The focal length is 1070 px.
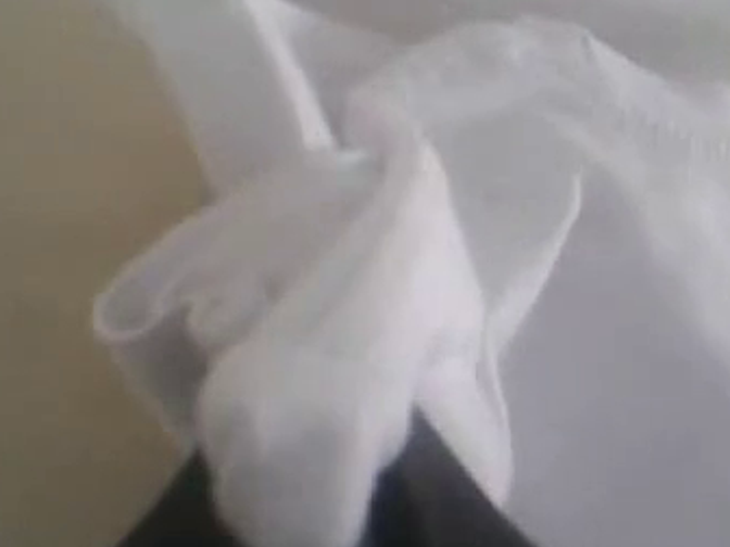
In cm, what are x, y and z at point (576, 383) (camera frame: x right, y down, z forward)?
(3.5, 1.8, 17.8)

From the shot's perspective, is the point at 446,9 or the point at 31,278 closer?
the point at 31,278

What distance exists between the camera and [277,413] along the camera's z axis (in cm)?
10.5

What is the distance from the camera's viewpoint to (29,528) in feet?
0.498

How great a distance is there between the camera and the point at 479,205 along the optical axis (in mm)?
180

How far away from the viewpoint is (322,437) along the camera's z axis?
98 mm

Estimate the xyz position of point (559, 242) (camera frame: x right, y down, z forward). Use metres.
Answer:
(0.033, -0.005, 0.183)

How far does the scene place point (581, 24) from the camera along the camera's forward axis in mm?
229

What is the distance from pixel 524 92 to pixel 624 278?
0.124 ft

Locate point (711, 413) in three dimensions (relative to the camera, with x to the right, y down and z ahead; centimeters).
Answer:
(5.7, 2.3, 18.1)

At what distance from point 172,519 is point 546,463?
0.097 metres

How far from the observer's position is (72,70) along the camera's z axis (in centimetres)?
18.9

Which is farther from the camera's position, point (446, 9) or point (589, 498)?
point (446, 9)

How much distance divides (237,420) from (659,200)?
0.116 meters

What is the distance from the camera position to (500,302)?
0.173 metres

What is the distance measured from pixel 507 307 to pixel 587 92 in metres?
0.051

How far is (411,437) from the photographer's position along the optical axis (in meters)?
0.102

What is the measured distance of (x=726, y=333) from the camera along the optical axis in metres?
0.187

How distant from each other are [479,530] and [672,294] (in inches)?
4.42
